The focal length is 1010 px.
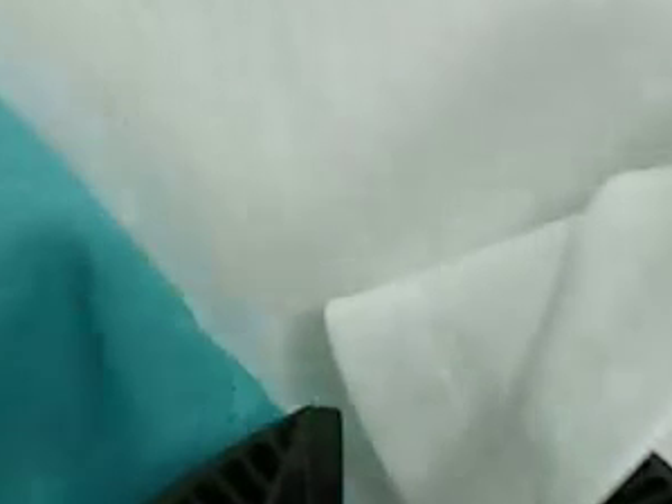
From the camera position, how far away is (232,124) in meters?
0.139

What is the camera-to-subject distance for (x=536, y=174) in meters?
0.136

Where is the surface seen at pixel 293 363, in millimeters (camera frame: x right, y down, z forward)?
(-6, 16, 147)

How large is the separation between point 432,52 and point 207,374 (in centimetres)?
5.3

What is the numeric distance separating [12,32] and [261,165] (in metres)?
0.037

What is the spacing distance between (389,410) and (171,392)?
30 millimetres

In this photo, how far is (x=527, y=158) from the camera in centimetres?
13.6

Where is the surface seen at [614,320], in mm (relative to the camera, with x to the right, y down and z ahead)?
(35, 9, 127)

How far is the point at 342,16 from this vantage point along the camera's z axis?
134 mm

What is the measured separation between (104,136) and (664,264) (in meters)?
0.076

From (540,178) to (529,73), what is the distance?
0.014 metres

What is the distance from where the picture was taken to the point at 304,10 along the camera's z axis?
134mm

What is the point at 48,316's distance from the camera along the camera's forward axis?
0.138 metres

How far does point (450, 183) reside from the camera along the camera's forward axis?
13.8 centimetres

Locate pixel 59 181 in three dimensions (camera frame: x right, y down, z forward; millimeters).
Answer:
(-36, -9, 136)

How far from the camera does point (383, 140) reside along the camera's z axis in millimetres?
137

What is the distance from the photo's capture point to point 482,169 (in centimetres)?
13.7

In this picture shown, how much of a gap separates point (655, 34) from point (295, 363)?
6.7 centimetres
